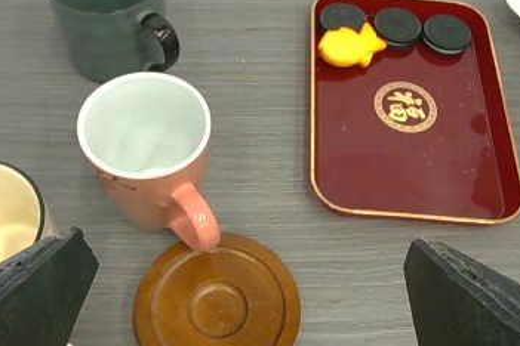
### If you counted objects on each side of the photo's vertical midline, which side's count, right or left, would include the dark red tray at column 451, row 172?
Right.

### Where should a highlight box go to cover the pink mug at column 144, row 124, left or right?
Left.

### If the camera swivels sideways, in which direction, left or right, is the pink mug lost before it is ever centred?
Right.

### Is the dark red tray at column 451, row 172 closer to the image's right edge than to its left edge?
Yes.

